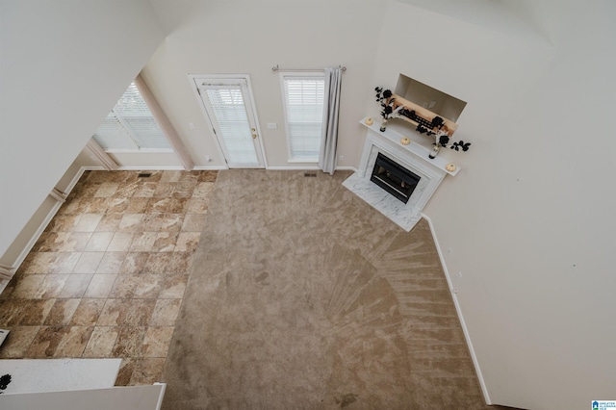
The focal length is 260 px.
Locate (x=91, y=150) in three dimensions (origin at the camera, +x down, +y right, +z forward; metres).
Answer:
(-1.07, -4.27, 5.21)

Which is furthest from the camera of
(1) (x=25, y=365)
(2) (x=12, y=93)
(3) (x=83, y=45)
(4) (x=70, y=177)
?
(4) (x=70, y=177)

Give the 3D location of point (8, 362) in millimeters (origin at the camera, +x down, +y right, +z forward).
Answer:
(2090, -3982, 3504)

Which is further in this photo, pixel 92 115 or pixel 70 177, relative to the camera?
pixel 70 177

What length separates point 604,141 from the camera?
1976 millimetres

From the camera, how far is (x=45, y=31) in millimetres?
2188

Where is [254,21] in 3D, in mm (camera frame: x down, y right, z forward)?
(-2431, -708, 3498)

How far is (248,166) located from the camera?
5707 millimetres

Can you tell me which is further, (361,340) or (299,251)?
(299,251)

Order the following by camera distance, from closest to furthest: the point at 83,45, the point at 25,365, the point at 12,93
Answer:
the point at 12,93, the point at 83,45, the point at 25,365

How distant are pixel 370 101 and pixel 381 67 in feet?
1.96

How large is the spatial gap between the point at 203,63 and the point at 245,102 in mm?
842

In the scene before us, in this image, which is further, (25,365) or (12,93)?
(25,365)

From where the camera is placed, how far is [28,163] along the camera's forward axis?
2.16 metres

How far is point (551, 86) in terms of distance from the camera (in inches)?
96.8

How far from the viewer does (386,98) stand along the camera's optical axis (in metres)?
4.05

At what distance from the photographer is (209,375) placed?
3.41 meters

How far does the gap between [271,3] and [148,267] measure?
14.1ft

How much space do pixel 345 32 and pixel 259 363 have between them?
4598 millimetres

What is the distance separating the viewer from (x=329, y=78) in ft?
13.2

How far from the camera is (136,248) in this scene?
179 inches

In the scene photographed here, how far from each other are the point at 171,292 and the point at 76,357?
134cm

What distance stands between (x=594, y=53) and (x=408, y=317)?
341cm
